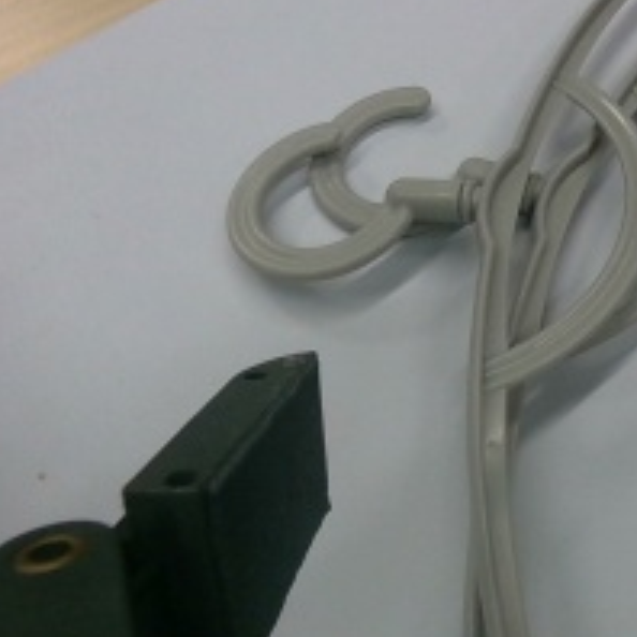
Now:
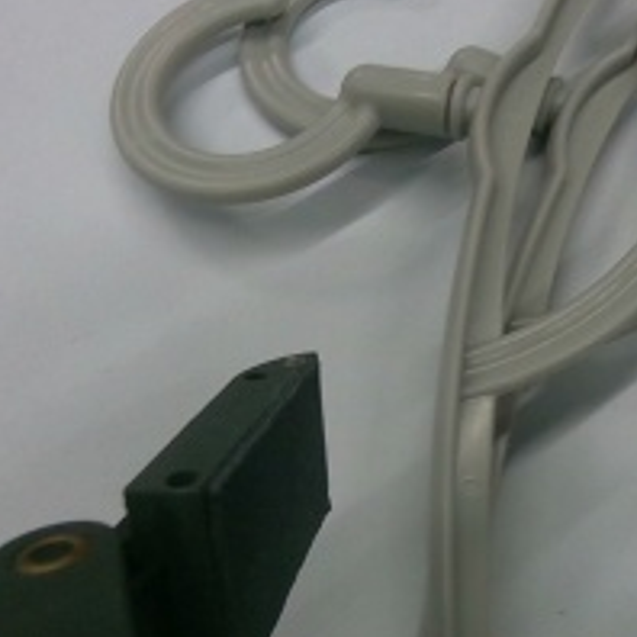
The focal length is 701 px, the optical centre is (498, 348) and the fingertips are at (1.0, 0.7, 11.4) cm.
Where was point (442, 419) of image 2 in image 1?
[471, 412]
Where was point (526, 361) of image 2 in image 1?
[527, 363]
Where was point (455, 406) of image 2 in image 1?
[479, 400]
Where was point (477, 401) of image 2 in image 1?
[494, 393]
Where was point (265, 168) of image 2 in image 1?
[334, 256]
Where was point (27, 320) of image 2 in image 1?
[180, 371]
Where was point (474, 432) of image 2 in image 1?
[494, 416]
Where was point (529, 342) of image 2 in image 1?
[529, 350]
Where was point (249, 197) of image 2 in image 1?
[324, 276]
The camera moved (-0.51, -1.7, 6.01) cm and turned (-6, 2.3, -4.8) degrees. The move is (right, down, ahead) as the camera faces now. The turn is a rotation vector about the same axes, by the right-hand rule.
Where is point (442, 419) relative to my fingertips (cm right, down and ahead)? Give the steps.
In image 1: (471, 412)
Lens distortion: small
Corrected for the turn = (471, 412) rotated by (6, -2.3, 4.8) degrees = (441, 335)
Disparity in y = 335 - 419 = -84 px
Pixels from centre = 335 - 348 = -13 px
Depth = (focal length × move down - pixels from centre × move ahead) / disparity = (701 × (-1.7) - (-13) × 6.01) / (-84) = (-1191.7 - (-78.13)) / (-84) = -1113.57 / (-84) = 13.3 cm
Right of the camera = (x - centre x) × depth / focal length = (442 - 498) × 13.3 / 701 = -1.1 cm
Down from the camera = (y - centre y) × depth / focal length = (419 - 348) × 13.3 / 701 = 1.3 cm
Offset = (right, down, depth) - fingertips = (-1.1, 1.3, 13.3) - (1.0, 0.7, 11.4) = (-2.1, 0.6, 1.9) cm
Would closing now pinch that exact spot? no
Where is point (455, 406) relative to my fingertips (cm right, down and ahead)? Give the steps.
In image 1: (479, 400)
Lens distortion: small
Corrected for the turn = (479, 400) rotated by (6, -2.3, 4.8) degrees = (450, 324)
Disparity in y = 324 - 406 = -82 px
Pixels from centre = 324 - 348 = -24 px
Depth = (focal length × move down - pixels from centre × move ahead) / disparity = (701 × (-1.7) - (-24) × 6.01) / (-82) = (-1191.7 - (-144.24)) / (-82) = -1047.46 / (-82) = 12.8 cm
Right of the camera = (x - centre x) × depth / focal length = (455 - 498) × 12.8 / 701 = -0.8 cm
Down from the camera = (y - centre y) × depth / focal length = (406 - 348) × 12.8 / 701 = 1.1 cm
Offset = (right, down, depth) - fingertips = (-0.8, 1.1, 12.8) - (1.0, 0.7, 11.4) = (-1.8, 0.4, 1.4) cm
Would closing now pinch that exact spot? maybe
